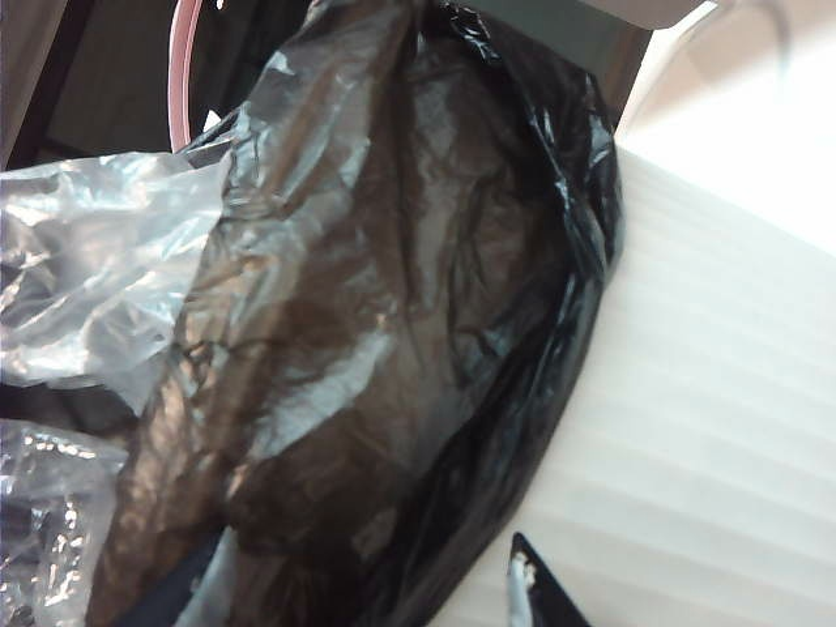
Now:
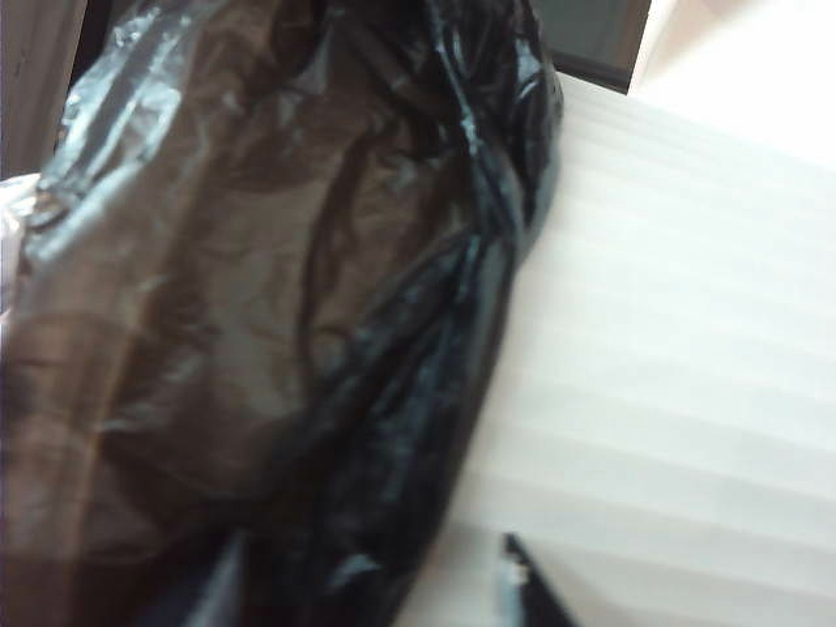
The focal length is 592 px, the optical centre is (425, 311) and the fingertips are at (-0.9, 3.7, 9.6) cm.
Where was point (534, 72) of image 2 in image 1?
[606, 143]
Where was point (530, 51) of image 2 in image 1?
[602, 125]
